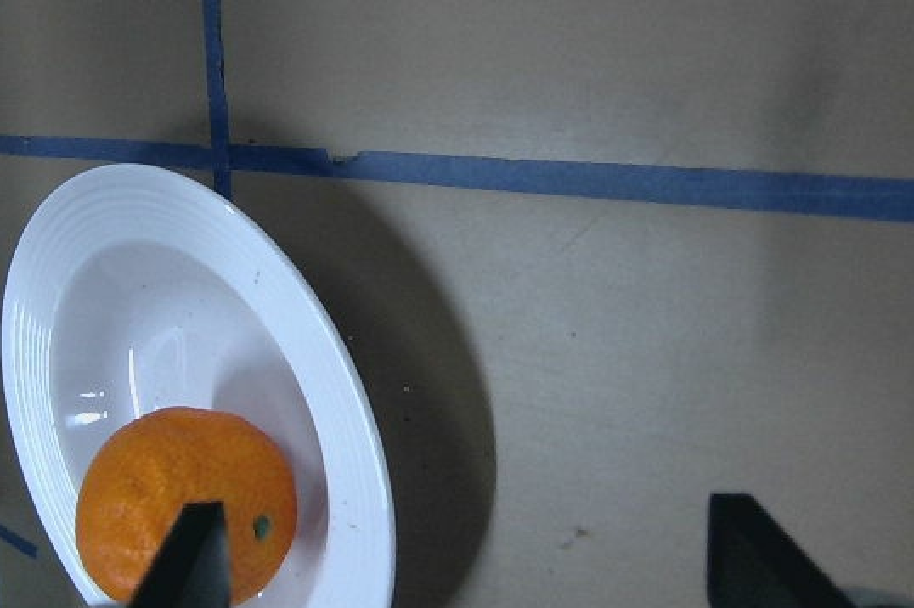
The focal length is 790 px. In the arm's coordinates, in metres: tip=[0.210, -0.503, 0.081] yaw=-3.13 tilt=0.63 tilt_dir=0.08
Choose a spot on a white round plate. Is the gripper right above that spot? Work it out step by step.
White round plate: pixel (150, 299)
Spot straight below the gripper: (616, 403)
Error right in the picture ≈ -0.193 m
Error up in the picture ≈ 0.010 m
Picture right, in the arm's axes = (cos(yaw), sin(yaw)) = (cos(-3.13), sin(-3.13)) = (-1.000, -0.012)
Picture up, in the arm's axes = (-sin(yaw), cos(yaw)) = (0.012, -1.000)
Move = error right * picture right + error up * picture up = -0.193 * (-1.000, -0.012) + 0.010 * (0.012, -1.000) = (0.193, -0.008) m
Goal = tip + move = (0.210, -0.503) + (0.193, -0.008) = (0.403, -0.511) m
Distance to move = sqrt(0.193^2 + (-0.008)^2) = 0.193 m
Lined up (within 0.02 m)? 0.193 >= 0.02, so no
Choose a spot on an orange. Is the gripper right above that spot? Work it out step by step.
Orange: pixel (180, 456)
Spot straight below the gripper: (616, 403)
Error right in the picture ≈ -0.132 m
Error up in the picture ≈ -0.030 m
Picture right, in the arm's axes = (cos(yaw), sin(yaw)) = (cos(-3.13), sin(-3.13)) = (-1.000, -0.012)
Picture up, in the arm's axes = (-sin(yaw), cos(yaw)) = (0.012, -1.000)
Move = error right * picture right + error up * picture up = -0.132 * (-1.000, -0.012) + (-0.030) * (0.012, -1.000) = (0.132, 0.032) m
Goal = tip + move = (0.210, -0.503) + (0.132, 0.032) = (0.342, -0.471) m
Distance to move = sqrt(0.132^2 + 0.032^2) = 0.136 m
Lined up (within 0.02 m)? 0.136 >= 0.02, so no
